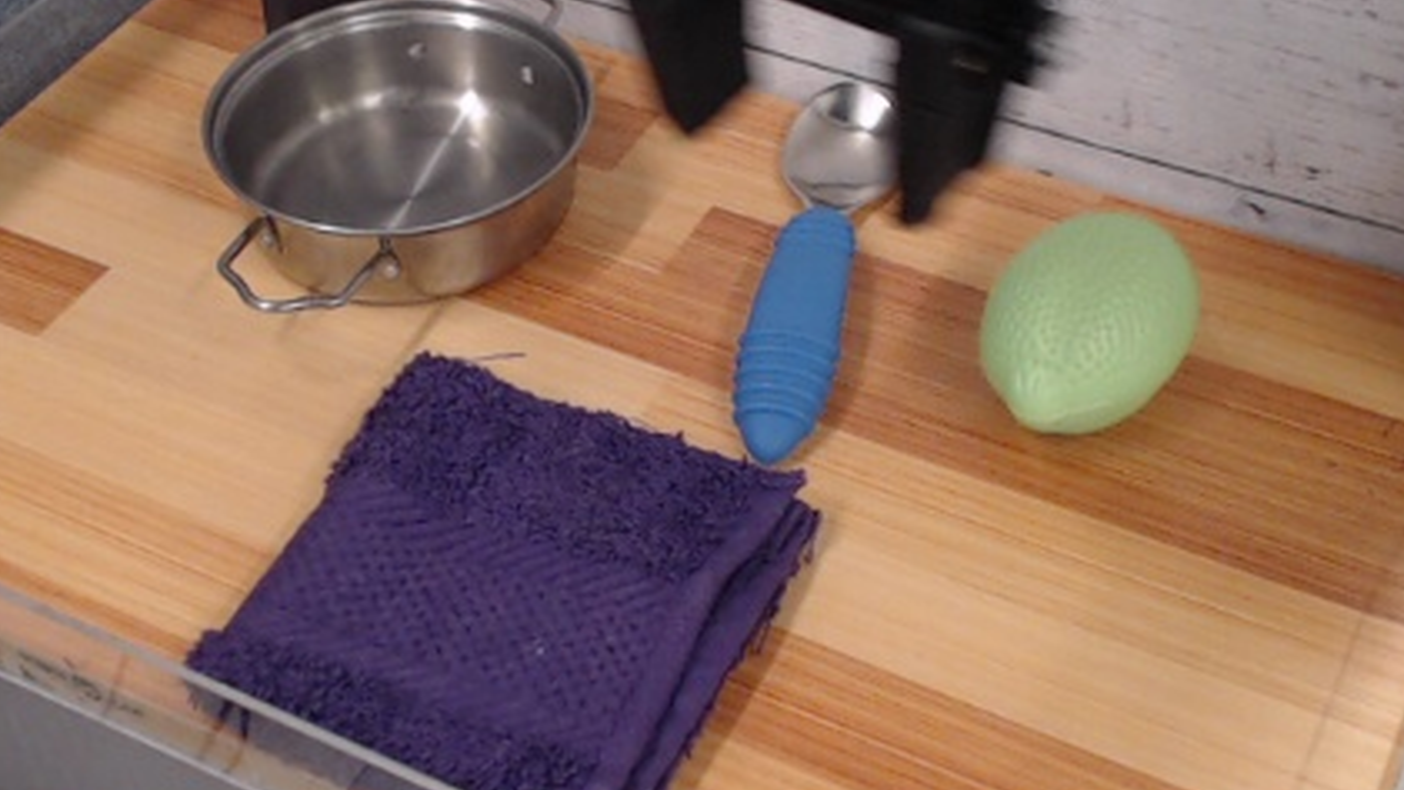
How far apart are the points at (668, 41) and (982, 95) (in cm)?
6.4
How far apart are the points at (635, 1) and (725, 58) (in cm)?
3.0
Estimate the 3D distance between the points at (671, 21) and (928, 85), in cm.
6.2
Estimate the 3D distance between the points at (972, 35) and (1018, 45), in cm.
0.9
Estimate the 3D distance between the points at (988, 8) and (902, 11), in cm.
1.6
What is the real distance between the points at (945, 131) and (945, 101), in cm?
0.8
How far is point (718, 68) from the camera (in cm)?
43.1
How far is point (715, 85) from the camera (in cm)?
43.3
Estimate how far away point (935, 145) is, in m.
0.38
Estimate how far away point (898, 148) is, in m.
0.39
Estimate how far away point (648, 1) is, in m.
0.41
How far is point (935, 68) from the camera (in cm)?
37.1
